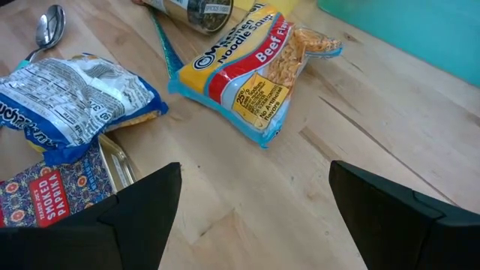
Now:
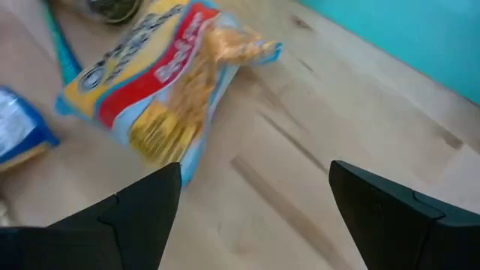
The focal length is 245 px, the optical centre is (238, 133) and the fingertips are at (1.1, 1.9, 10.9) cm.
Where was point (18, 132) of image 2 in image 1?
[144, 99]
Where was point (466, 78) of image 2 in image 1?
out of view
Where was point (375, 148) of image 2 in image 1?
[416, 126]
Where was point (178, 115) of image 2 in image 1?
[274, 82]
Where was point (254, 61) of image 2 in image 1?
[326, 52]
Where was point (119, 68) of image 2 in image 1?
[228, 53]
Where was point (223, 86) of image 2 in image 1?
[301, 69]
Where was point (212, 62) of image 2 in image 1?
[301, 46]
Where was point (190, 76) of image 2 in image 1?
[282, 58]
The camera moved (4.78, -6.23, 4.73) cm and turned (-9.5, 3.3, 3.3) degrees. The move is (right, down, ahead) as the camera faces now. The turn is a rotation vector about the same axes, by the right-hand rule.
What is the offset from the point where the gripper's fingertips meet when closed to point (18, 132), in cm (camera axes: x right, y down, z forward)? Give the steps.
In image 1: (144, 99)
Lens distortion: small
Without the rotation = (144, 99) rotated by (9.5, -3.3, -3.3) degrees = (120, 61)
Disparity in x = 120 − 18 = 102 px
Pixels from centre = 120 − 238 = -118 px
Depth = (focal length × move right − pixels from centre × move ahead) ÷ disparity = (245 × 4.78 − (-118) × 4.73) ÷ 102 = (1171.1 − (-558.14)) ÷ 102 = 1729.24 ÷ 102 = 17.0 cm
Right of the camera ≈ -15.5 cm
Down from the camera ≈ 0.0 cm
From the fingertips = (right, down, depth) − fingertips = (-15.5, 0.0, 17.0) − (1.1, 1.9, 10.9) = (-16.6, -1.9, 6.1) cm
If I closed now, would that point be between the fingertips? no
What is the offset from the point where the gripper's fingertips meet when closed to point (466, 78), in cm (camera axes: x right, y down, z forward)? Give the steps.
In image 1: out of view, so can't triangulate
Estimated depth ≈ 16.8 cm
Right of the camera ≈ 15.9 cm
Down from the camera ≈ -3.8 cm
From the fingertips = (right, down, depth) − fingertips = (15.9, -3.8, 16.8) − (1.1, 1.9, 10.9) = (14.8, -5.7, 5.9) cm
If I closed now, would that point be between the fingertips? no
